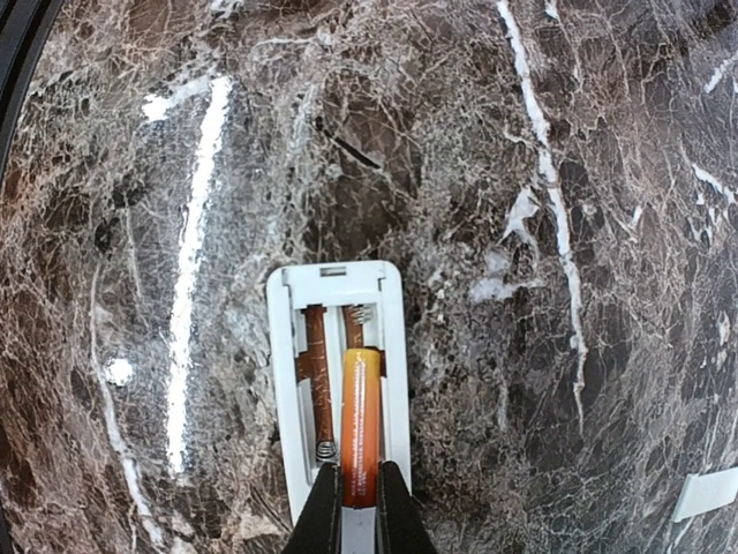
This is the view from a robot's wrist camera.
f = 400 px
Q: From the remote control seen at column 334, row 286, how far is pixel column 577, row 322?
A: Best guess: 89 mm.
Q: Please tell me the depth of the battery as seen from the camera.
A: 95 mm or so.
